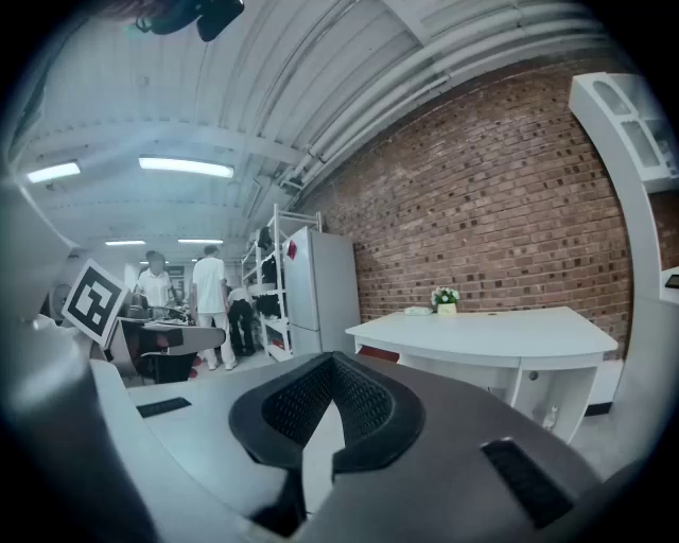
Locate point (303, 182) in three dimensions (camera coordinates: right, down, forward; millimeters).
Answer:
(-461, -1232, 2051)

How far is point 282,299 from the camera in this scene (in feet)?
5.209

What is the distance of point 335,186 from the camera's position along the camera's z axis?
6.243 ft

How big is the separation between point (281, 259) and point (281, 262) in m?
0.035

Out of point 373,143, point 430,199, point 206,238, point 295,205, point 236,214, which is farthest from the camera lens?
point 206,238

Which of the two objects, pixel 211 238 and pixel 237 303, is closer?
pixel 237 303

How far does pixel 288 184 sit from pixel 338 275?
1.614 meters

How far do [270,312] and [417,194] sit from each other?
1847 mm

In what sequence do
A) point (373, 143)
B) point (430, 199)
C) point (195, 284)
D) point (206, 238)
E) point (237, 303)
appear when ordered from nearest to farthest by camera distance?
point (430, 199)
point (373, 143)
point (195, 284)
point (237, 303)
point (206, 238)

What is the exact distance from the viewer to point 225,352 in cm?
170.6

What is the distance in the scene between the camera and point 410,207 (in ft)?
3.957

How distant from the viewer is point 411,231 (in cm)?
121.4

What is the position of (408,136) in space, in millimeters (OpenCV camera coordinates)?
(655, -1226, 1128)

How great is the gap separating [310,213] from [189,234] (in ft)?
12.867

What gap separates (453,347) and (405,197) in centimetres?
117.1

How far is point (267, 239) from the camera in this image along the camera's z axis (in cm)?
182.0

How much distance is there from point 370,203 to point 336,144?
2.508ft

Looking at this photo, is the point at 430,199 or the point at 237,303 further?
the point at 237,303

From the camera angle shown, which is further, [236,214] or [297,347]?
[236,214]

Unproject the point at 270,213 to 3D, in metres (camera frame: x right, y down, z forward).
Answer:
(-1.297, -1.112, 2.878)

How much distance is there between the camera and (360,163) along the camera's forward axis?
62.45 inches

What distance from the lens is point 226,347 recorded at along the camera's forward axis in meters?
1.730

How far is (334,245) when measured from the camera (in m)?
1.452
